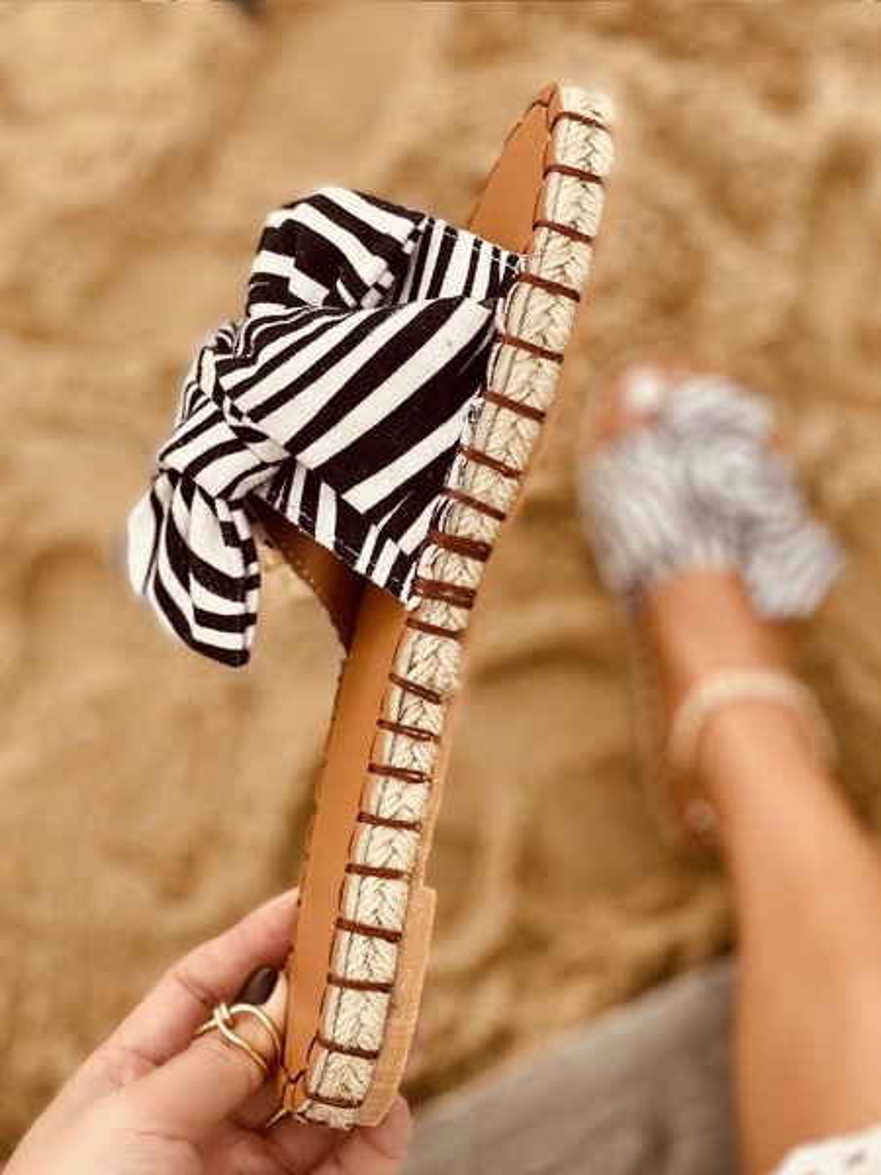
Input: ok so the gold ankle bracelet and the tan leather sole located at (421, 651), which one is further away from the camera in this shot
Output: the gold ankle bracelet
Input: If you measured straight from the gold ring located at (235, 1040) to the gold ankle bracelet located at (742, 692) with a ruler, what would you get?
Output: 0.315 m
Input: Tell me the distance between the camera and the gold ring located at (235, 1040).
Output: 0.445 m
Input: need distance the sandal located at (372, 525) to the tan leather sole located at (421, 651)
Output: 0.032 m
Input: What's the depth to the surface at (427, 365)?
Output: 0.379 m
